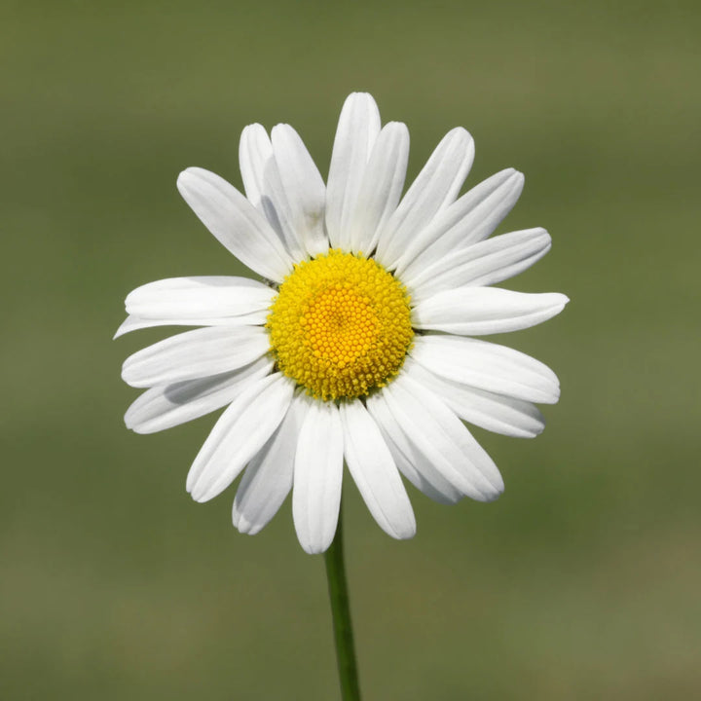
| depth at the white daisy flower at pixel <347, 327> (inches) | 6 |
| the yellow disc floret distance from viewpoint (inches) | 6 |
| the surface at <217, 193> depth (from camera) (inches) | 6 |
| camera range to the white petal at pixel <317, 475> (inches) | 6 |
| the surface at <531, 305> z distance from camera (inches) | 6 |
| depth of the surface at <378, 427> (inches) | 6 |
